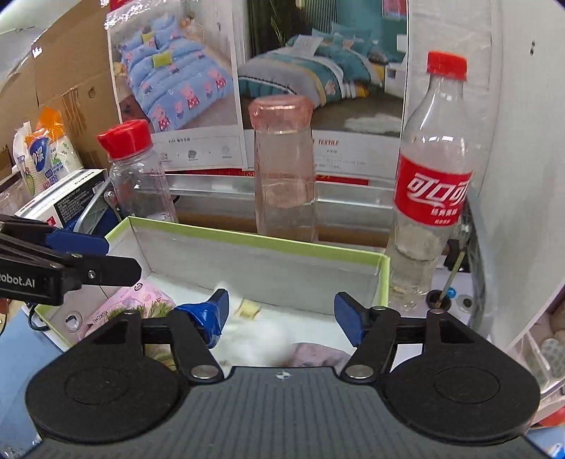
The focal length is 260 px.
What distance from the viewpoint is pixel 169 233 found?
250 mm

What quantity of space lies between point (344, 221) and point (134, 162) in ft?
0.760

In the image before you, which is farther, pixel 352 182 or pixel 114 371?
pixel 352 182

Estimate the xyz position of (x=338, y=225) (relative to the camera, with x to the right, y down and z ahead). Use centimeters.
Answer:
(5.9, -0.6, 27.7)

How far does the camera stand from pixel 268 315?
25.3 cm

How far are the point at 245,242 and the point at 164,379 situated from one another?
0.178 m

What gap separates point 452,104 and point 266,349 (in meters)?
0.251

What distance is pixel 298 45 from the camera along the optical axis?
0.237 m

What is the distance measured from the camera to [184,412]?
0.041m

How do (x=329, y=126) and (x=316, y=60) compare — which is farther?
(x=329, y=126)

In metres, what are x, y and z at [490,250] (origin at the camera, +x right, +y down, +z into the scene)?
(0.158, 0.015, 0.156)

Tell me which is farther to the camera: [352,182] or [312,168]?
[352,182]

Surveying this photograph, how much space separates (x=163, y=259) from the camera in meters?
0.277

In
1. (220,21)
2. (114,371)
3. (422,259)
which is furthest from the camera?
(220,21)

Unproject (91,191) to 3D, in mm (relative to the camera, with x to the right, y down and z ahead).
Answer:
(-284, -59, 313)

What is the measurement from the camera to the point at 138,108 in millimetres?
311

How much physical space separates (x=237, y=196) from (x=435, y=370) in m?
0.264

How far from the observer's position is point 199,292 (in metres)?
0.279

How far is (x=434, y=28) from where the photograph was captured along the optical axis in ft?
0.620

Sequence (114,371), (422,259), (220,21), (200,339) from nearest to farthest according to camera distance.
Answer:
1. (114,371)
2. (200,339)
3. (422,259)
4. (220,21)

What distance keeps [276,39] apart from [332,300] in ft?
0.921

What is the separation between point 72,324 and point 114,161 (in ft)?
0.584

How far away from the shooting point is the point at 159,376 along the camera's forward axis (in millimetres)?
50
